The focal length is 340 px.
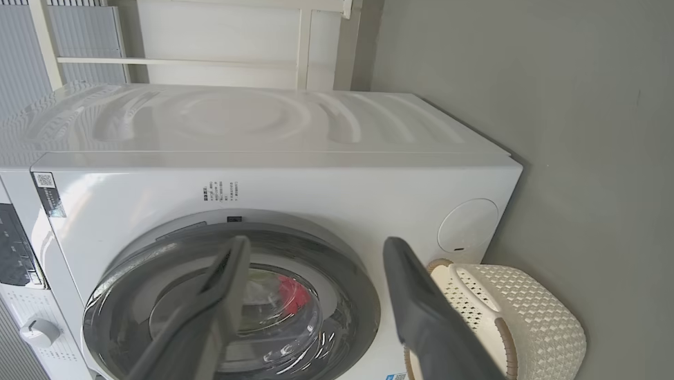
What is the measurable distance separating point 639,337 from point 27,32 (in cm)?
148.8

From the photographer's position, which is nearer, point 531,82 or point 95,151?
point 95,151

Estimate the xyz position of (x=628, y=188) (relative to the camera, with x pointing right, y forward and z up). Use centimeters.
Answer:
(33.7, 41.3, 0.2)

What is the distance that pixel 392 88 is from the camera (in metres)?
1.02

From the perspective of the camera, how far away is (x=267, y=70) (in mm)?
1151

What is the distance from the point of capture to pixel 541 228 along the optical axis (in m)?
0.54

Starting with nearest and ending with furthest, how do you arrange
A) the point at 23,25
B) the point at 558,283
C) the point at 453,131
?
1. the point at 558,283
2. the point at 453,131
3. the point at 23,25

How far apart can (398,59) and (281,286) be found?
0.69m

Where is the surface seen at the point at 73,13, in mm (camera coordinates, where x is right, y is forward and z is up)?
(-786, 920, 530)

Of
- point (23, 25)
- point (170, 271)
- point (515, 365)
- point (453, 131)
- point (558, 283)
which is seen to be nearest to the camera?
point (515, 365)

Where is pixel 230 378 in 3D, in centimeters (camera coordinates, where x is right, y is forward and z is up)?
(-20.6, 63.7, -36.7)

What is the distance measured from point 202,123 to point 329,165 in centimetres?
22.4

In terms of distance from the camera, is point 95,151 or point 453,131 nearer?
point 95,151

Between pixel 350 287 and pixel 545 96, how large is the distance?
0.40m

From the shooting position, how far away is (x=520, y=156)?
56.8 cm

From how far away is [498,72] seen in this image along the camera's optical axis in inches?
24.10

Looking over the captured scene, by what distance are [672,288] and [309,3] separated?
1069 millimetres

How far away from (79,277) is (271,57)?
0.91 metres

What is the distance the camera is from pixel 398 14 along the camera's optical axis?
96.5cm

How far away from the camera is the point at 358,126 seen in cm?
59.5

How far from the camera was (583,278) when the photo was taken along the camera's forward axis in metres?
0.47

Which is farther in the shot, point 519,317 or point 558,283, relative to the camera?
point 558,283

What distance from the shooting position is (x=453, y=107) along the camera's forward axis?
73.1 centimetres
